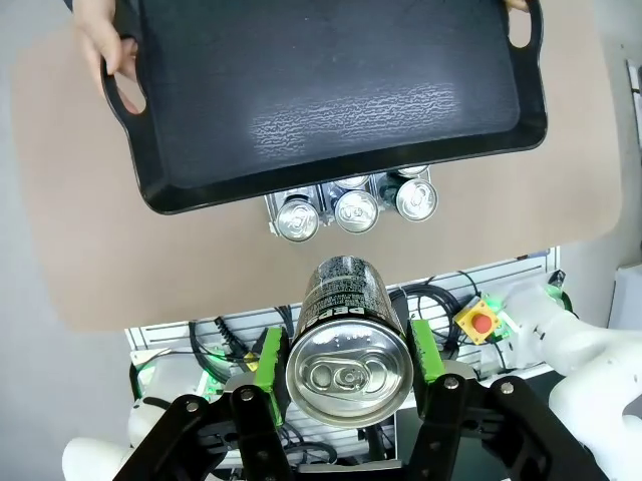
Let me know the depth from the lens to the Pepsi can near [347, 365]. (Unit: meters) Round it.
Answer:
0.13
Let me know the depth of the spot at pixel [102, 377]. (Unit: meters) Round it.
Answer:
1.60
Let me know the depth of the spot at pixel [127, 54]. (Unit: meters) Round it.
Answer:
0.27
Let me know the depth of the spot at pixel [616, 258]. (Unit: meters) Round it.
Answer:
1.56
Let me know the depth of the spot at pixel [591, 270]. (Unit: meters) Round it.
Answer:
1.56
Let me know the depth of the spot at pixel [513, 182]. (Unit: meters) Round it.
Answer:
0.56
